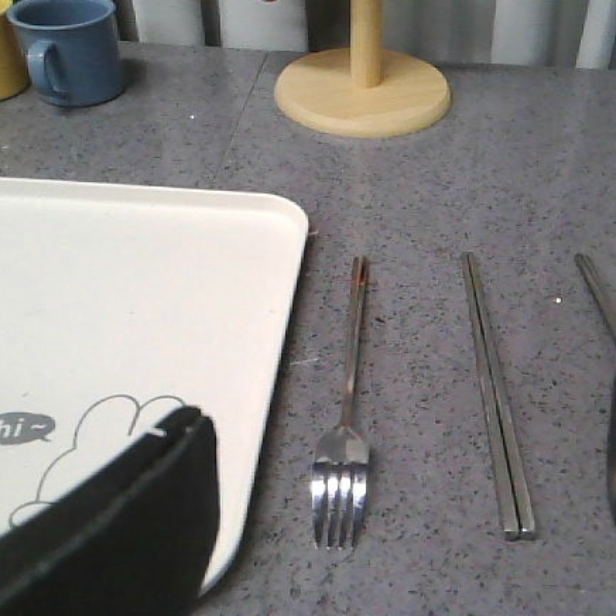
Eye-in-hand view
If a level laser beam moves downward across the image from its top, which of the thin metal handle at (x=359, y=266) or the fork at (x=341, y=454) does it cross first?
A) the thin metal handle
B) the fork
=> A)
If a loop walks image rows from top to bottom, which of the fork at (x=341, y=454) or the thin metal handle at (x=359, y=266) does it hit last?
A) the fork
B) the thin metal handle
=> A)
